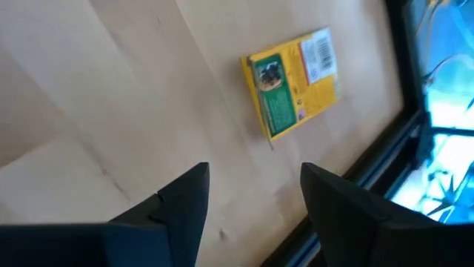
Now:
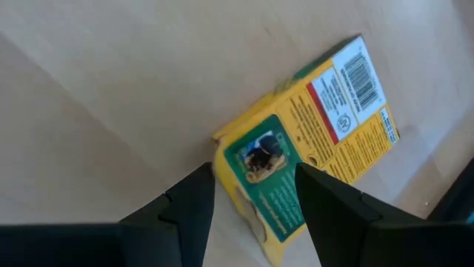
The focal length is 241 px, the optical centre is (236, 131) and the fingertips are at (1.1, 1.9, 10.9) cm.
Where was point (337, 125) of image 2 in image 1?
[310, 73]
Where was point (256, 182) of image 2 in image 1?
[263, 90]
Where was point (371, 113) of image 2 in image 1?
[328, 74]
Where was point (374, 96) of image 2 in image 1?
[331, 64]
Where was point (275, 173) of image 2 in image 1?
[274, 89]
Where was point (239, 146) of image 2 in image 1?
[258, 64]
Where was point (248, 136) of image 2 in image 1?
[263, 60]
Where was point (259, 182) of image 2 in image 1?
[265, 91]
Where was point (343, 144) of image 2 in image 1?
[312, 87]
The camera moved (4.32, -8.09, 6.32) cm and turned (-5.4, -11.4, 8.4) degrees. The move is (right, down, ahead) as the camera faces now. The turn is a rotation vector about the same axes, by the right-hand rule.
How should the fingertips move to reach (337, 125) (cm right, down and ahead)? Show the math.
Same point in image 1: (310, 73)
Lens distortion: small
Without the rotation = (310, 73) rotated by (5.4, 11.4, -8.4) degrees = (357, 27)
Shift in y = 27 - 125 = -98 px
Pixels from centre = 27 - 131 = -104 px
Depth = (focal length · move down - pixels from centre · move ahead) / shift = (241 · (-8.09) - (-104) · 6.32) / (-98) = (-1949.69 - (-657.28)) / (-98) = -1292.41 / (-98) = 13.2 cm
Right of the camera = (x - centre x) · depth / focal length = (337 - 236) · 13.2 / 241 = 5.5 cm
Down from the camera = (y - centre y) · depth / focal length = (125 - 131) · 13.2 / 241 = -0.3 cm
From the fingertips = (right, down, depth) - fingertips = (5.5, -0.3, 13.2) - (1.1, 1.9, 10.9) = (4.4, -2.2, 2.3) cm
Between the fingers? no
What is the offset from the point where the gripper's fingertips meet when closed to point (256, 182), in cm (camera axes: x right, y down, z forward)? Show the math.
Same point in image 1: (263, 90)
Lens distortion: small
Without the rotation = (263, 90) rotated by (5.4, 11.4, -8.4) degrees = (306, 57)
Shift in y = 57 - 182 = -125 px
Pixels from centre = 57 - 131 = -74 px
Depth = (focal length · move down - pixels from centre · move ahead) / shift = (241 · (-8.09) - (-74) · 6.32) / (-125) = (-1949.69 - (-467.68)) / (-125) = -1482.01 / (-125) = 11.9 cm
Right of the camera = (x - centre x) · depth / focal length = (256 - 236) · 11.9 / 241 = 1.0 cm
Down from the camera = (y - centre y) · depth / focal length = (182 - 131) · 11.9 / 241 = 2.5 cm
From the fingertips = (right, down, depth) - fingertips = (1.0, 2.5, 11.9) - (1.1, 1.9, 10.9) = (-0.1, 0.6, 1.0) cm
Between the fingers? maybe
